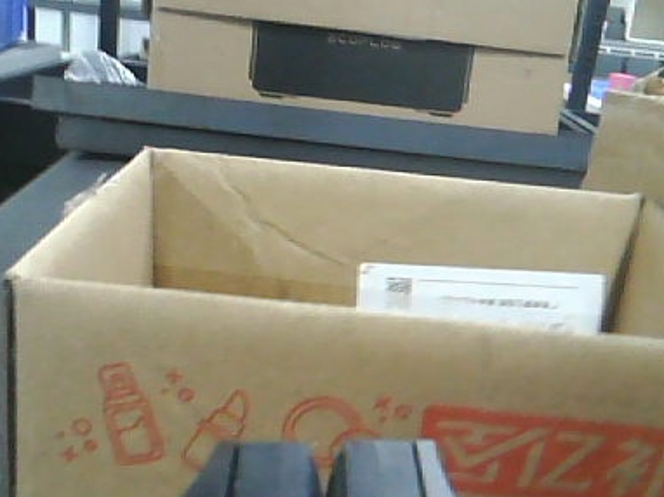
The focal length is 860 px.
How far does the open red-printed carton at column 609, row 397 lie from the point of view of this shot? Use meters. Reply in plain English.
Seen from the camera, the open red-printed carton at column 609, row 397 lies at a depth of 0.21 m.

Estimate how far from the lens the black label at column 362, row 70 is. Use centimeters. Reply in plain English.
Measured from the camera, the black label at column 362, row 70 is 94 cm away.

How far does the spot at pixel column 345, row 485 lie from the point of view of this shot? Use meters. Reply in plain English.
The spot at pixel column 345, row 485 is at a depth of 0.09 m.

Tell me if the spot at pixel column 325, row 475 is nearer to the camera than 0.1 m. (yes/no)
no

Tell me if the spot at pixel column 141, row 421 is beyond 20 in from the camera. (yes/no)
no

